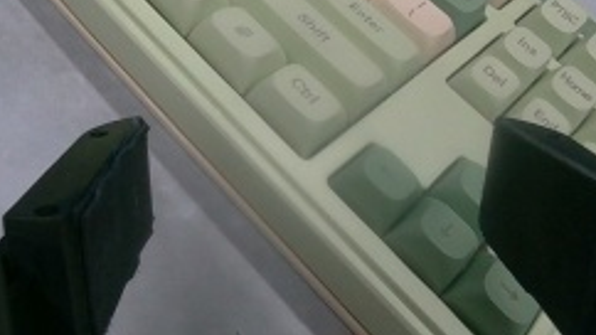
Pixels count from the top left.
width (the Ctrl key at pixel (291, 99)) ... 0.9 inches
